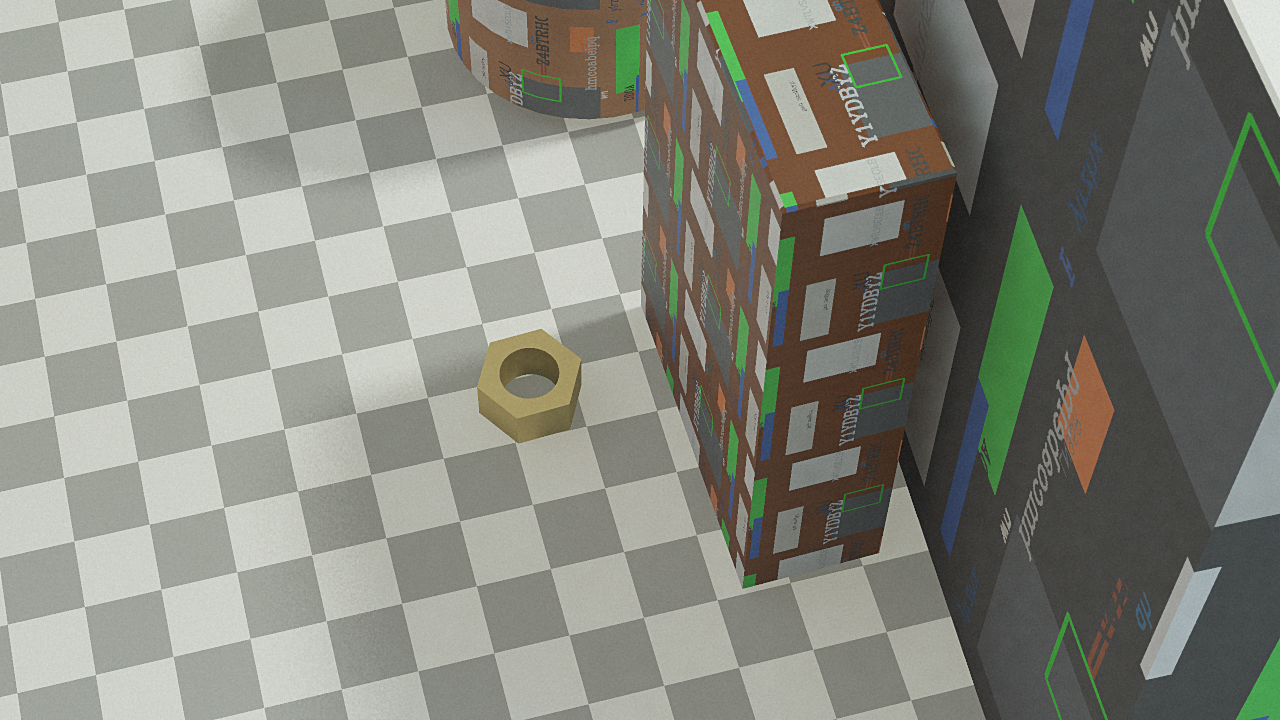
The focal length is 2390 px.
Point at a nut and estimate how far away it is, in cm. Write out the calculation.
Pixel: (525, 361)
Edge pixels: (515, 440), (543, 330)
Span in the image = sqrt((543 - 515)^2 + (440 - 330)^2) = 114 px
Real span: about 3.2 cm
Depth = focal length * real span / span in the image = 2390 * 3.2 / 114 = 67.1 cm
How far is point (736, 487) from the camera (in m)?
0.60
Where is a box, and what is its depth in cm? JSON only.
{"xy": [789, 263], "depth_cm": 50.5}
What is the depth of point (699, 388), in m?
0.62
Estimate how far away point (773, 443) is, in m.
0.57
